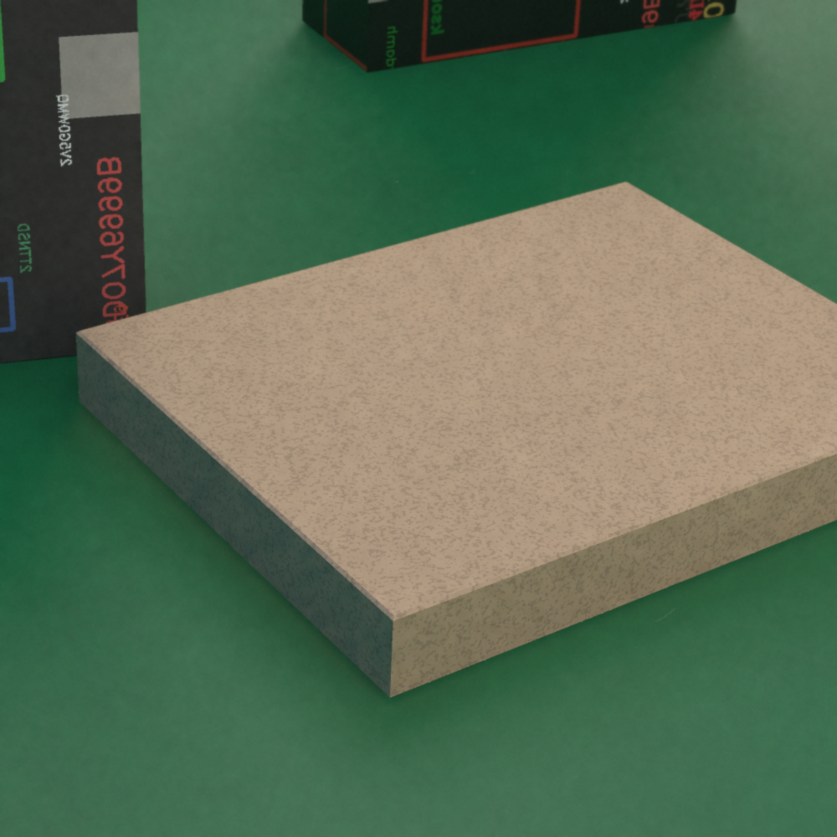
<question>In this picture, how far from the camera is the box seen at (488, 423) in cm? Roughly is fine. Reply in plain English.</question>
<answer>Relative to the camera, the box seen at (488, 423) sits at a depth of 57 centimeters.</answer>
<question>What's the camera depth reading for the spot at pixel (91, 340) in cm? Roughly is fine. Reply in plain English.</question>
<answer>The spot at pixel (91, 340) appears at a camera distance of 60 centimeters.</answer>
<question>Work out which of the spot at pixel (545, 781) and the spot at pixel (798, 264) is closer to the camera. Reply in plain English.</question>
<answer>Comparing the spot at pixel (545, 781) and the spot at pixel (798, 264), the smaller distance from the camera belongs to the spot at pixel (545, 781).</answer>
